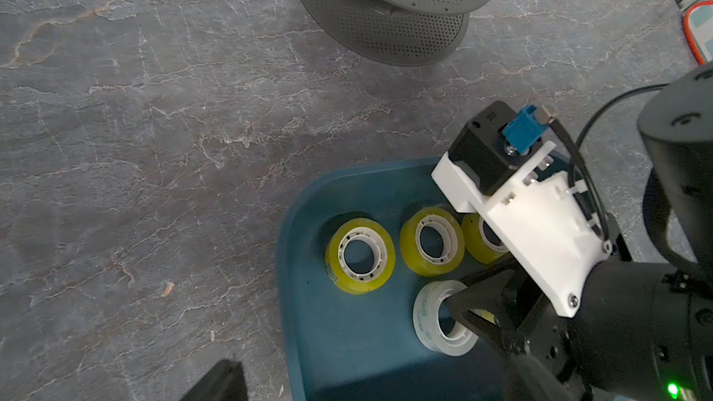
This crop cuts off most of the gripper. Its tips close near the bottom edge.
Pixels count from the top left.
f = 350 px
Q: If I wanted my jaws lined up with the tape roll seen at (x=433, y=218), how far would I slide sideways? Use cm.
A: right 5cm
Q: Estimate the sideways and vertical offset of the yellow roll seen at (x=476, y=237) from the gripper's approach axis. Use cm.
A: right 9cm, then down 8cm
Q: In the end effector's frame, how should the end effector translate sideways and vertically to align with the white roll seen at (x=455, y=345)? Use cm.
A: right 6cm, then down 12cm
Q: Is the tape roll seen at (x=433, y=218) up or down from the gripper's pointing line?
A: down
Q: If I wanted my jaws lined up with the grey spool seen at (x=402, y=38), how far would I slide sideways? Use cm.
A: right 3cm
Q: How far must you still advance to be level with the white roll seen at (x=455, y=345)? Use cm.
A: 11cm
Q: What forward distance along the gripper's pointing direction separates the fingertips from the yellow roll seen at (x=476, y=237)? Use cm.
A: 17cm
